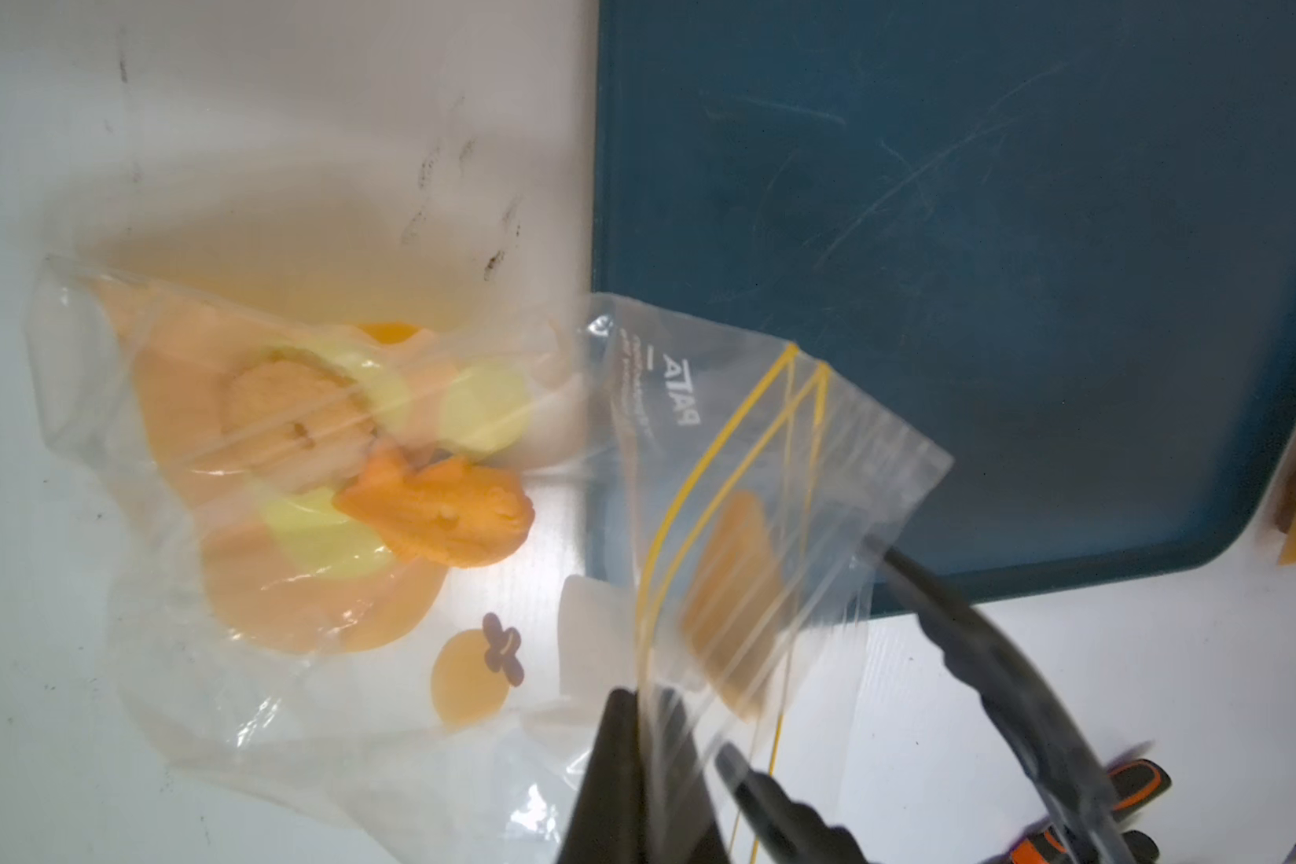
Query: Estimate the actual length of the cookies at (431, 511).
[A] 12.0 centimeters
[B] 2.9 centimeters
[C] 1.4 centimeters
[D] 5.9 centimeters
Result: [D]
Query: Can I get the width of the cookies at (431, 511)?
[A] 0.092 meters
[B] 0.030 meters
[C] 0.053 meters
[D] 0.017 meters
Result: [B]
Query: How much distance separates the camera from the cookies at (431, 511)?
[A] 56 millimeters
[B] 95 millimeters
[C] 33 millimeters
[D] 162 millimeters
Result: [D]
